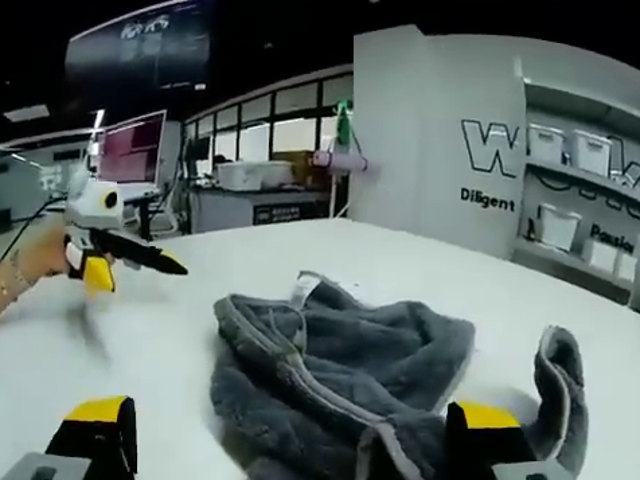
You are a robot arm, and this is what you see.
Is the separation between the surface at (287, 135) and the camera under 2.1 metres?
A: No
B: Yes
A

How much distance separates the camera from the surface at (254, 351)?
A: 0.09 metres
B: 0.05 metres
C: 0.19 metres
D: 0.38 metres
C

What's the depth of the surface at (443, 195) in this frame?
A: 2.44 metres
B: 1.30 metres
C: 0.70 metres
A

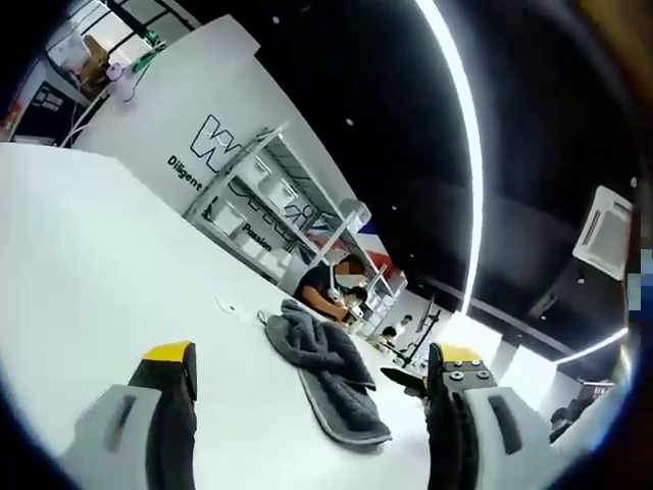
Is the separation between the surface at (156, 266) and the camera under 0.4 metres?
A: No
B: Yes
B

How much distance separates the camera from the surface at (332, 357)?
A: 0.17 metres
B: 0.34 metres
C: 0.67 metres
B

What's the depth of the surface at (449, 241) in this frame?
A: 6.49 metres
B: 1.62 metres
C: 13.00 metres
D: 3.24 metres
D

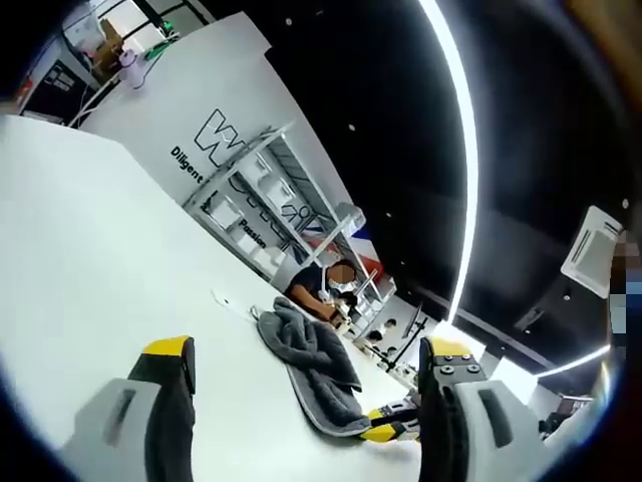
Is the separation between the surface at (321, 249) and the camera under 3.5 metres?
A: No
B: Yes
B

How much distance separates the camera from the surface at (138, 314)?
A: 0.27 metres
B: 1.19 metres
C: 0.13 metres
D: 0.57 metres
C

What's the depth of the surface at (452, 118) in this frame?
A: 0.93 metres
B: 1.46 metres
B

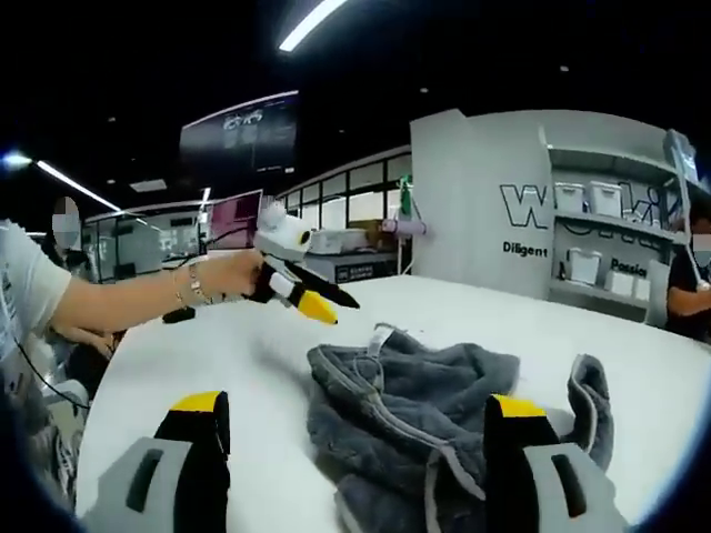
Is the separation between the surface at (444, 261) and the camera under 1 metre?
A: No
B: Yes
A

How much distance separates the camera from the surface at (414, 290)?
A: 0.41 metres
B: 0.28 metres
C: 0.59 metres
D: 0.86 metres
D

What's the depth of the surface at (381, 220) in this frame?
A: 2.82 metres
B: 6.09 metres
A

